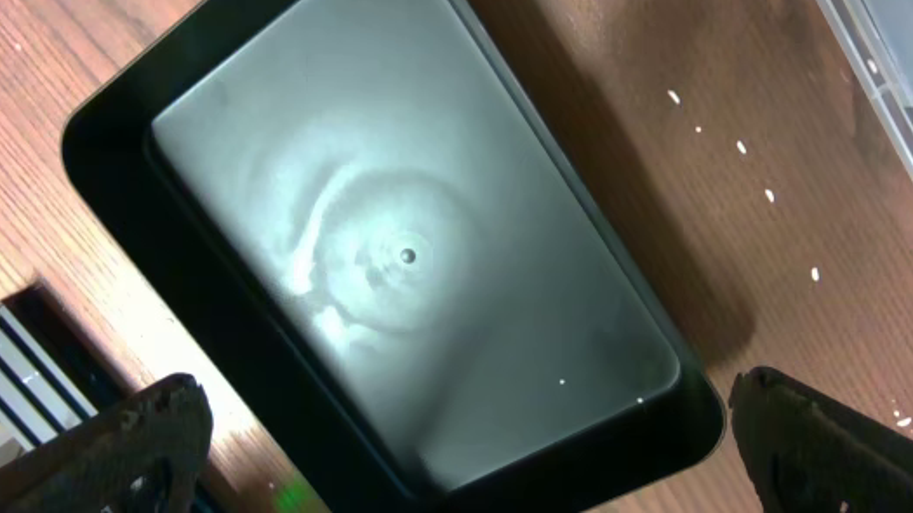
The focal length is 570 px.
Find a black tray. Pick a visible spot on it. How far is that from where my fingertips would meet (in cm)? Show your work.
Where the fingertips would meet: at (459, 401), depth ≈ 9.5 cm
Black tray: at (324, 176), depth ≈ 27.0 cm
Ahead = object depth - fingertip depth = 27.0 - 9.5 = 17.5 cm
Right of the fingertips ≈ -6.6 cm
Down from the fingertips ≈ -4.6 cm
Total distance = sqrt(ahead^2 + right^2 + down^2) = sqrt(17.5^2 + (-6.6)^2 + (-4.6)^2) = 19.3 cm
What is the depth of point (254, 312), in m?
0.290
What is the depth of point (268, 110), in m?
0.266
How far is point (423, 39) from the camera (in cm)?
24.7
